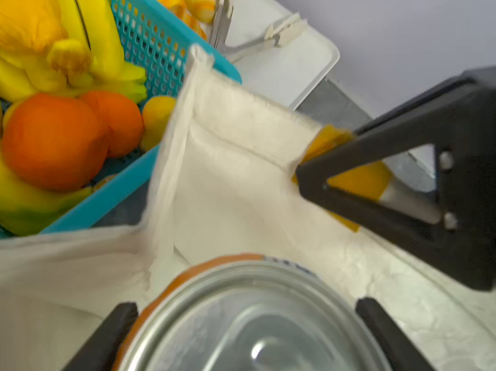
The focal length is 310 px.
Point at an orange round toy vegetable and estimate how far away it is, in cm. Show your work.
Location: (55, 141)
Opposite edges: (34, 185), (77, 100)
Apparent size = √((77 - 34)² + (185 - 100)²) = 95 px
Physical size ≈ 7.2 cm
Distance = focal length × physical size / apparent size = 310 × 7.2 / 95 = 23.5 cm
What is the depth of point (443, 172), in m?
0.110
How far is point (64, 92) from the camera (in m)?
0.313
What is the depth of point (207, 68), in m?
0.137
